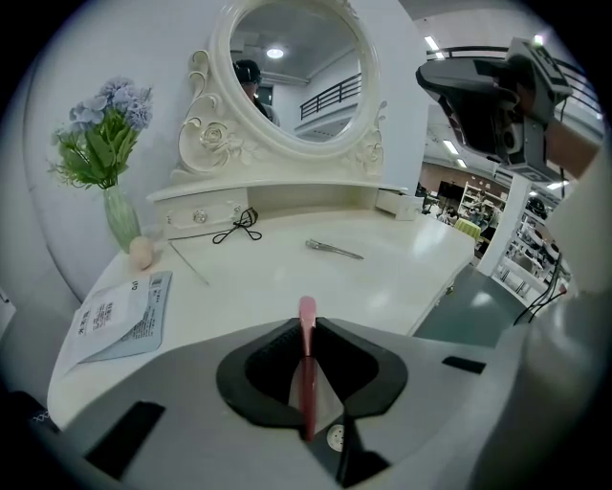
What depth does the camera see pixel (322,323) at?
9.0 cm
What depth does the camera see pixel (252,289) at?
14.2 cm
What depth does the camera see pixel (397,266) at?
19.0 cm
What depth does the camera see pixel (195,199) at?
19.8 cm
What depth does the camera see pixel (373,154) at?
45.9 cm
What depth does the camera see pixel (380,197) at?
42.6 cm
